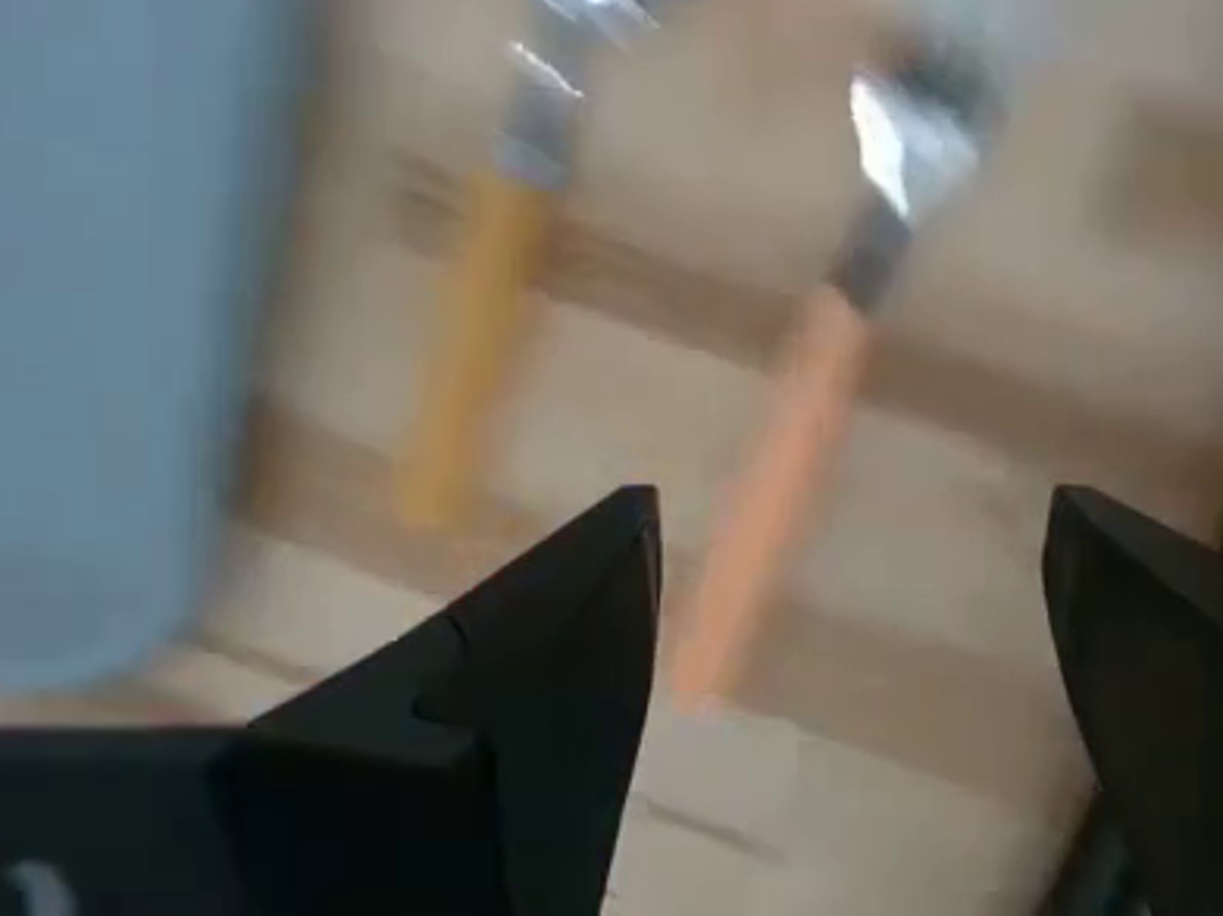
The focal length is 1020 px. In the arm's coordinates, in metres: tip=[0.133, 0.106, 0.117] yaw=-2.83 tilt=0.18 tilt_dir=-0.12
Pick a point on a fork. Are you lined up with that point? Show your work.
Fork: at (824, 354)
Going straight down, the gripper lands at: (893, 279)
Error right in the picture: about -0.016 m
Error up in the picture: about -0.019 m
Picture right, in the arm's axes = (cos(yaw), sin(yaw)) = (cos(-2.83), sin(-2.83)) = (-0.952, -0.307)
Picture up, in the arm's axes = (-sin(yaw), cos(yaw)) = (0.307, -0.952)
Move = error right * picture right + error up * picture up = -0.016 * (-0.952, -0.307) + (-0.019) * (0.307, -0.952) = (0.009, 0.023) m
Goal = tip + move = (0.133, 0.106) + (0.009, 0.023) = (0.142, 0.129) m
Distance to move = sqrt(0.009^2 + 0.023^2) = 0.025 m
Lined up (within 0.02 m)? 0.025 >= 0.02, so no
